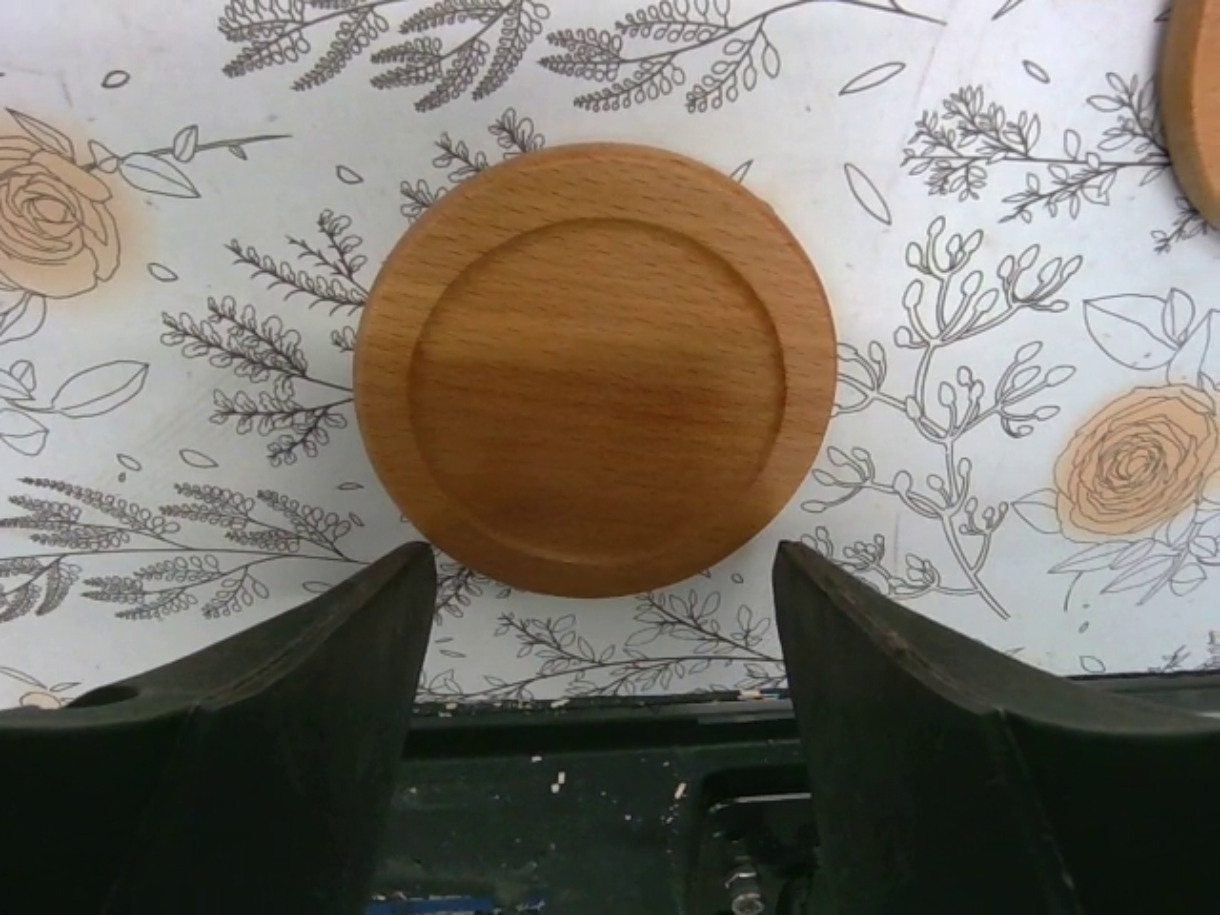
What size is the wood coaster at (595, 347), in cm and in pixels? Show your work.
True size ≈ 8.8 cm
Edges: (355, 370), (833, 370)
Apparent size = 833 - 355 = 478 px
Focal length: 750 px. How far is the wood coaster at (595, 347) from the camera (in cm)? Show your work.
Depth = focal length · true size / apparent size = 750 · 8.8 / 478 = 13.8 cm
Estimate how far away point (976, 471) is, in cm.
16.3
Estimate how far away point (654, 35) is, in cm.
11.8
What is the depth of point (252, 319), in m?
0.134
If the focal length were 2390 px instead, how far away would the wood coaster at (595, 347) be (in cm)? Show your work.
Depth = focal length · true size / apparent size = 2390 · 8.8 / 478 = 44.0 cm
